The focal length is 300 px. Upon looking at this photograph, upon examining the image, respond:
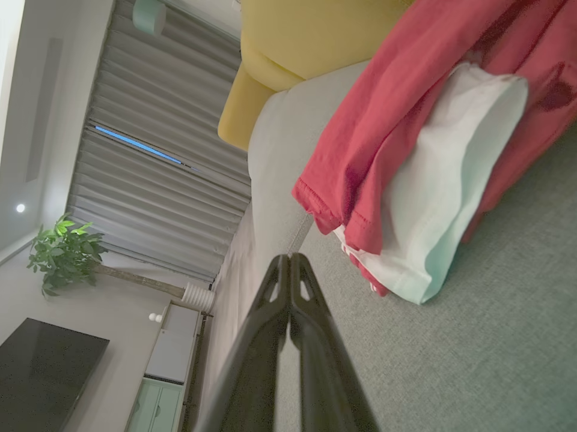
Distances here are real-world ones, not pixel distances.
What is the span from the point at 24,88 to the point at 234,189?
2198mm

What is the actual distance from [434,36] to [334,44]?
0.609 metres

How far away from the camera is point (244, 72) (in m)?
2.524

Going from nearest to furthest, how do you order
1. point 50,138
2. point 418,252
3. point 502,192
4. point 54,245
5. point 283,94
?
point 502,192 < point 418,252 < point 283,94 < point 54,245 < point 50,138

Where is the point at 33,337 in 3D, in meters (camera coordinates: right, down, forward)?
(-2.061, 0.980, 2.244)

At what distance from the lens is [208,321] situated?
10.474ft

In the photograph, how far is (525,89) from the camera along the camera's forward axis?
124mm

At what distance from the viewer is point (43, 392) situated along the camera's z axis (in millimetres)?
1911

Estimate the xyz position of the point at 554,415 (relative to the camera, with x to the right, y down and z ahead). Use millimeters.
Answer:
(99, 74, 100)

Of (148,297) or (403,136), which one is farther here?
(148,297)

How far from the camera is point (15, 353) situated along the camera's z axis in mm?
2075

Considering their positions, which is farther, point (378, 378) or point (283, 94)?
point (283, 94)

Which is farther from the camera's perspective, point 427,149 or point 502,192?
point 427,149

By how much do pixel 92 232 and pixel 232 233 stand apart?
1.599 metres

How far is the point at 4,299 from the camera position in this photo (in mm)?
2516

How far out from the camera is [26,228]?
3296 mm

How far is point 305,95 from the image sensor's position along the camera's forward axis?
0.955m

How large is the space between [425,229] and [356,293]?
0.297 feet

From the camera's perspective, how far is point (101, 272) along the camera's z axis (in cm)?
317.1

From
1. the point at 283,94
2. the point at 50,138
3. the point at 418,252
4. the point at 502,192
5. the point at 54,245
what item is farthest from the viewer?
the point at 50,138

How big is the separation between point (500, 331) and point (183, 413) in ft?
8.600

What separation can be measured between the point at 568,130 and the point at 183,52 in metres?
3.759

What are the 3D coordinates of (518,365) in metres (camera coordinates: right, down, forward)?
(0.097, 0.063, 0.117)
